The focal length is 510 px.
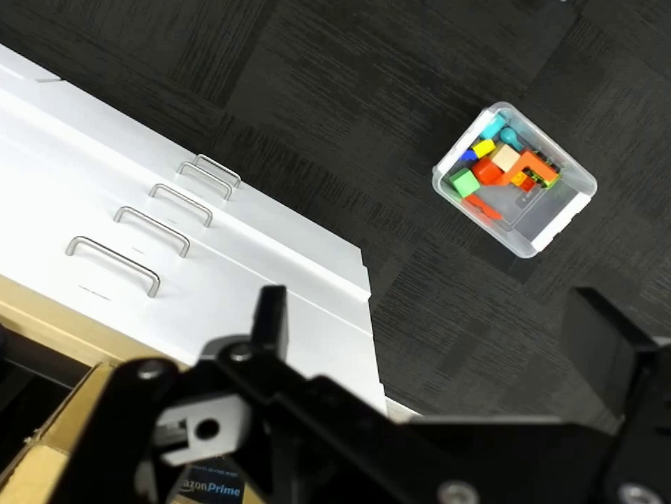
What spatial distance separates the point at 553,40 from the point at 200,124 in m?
0.900

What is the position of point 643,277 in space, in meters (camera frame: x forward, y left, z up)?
(1.472, -0.878, -0.073)

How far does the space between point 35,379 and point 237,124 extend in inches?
38.34

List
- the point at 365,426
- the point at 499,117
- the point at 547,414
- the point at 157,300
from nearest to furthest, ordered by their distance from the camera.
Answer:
the point at 365,426 < the point at 157,300 < the point at 499,117 < the point at 547,414

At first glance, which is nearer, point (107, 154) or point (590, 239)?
point (107, 154)

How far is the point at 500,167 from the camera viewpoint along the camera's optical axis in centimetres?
130.8

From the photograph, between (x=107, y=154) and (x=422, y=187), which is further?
(x=422, y=187)

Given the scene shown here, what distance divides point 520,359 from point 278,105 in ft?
3.362

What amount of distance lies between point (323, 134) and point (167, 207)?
57.2 cm

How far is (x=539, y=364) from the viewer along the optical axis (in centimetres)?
156.6

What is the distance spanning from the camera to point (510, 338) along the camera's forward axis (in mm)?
1535

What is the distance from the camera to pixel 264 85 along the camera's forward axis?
129.0 cm

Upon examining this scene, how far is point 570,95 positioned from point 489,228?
0.394 m

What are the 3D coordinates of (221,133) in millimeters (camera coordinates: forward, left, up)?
(1329, 296, 308)

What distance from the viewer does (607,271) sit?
1466 mm

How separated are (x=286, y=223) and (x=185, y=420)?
3.400ft

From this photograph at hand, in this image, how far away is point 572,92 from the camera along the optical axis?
1296 millimetres

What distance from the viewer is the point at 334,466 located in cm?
8.2

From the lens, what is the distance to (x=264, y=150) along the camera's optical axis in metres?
1.345

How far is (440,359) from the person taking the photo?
1.556m

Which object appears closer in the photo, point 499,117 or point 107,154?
point 107,154

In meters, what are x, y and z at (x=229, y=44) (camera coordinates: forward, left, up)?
(1.256, 0.259, 0.508)

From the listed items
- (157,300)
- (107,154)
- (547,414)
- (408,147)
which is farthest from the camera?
(547,414)
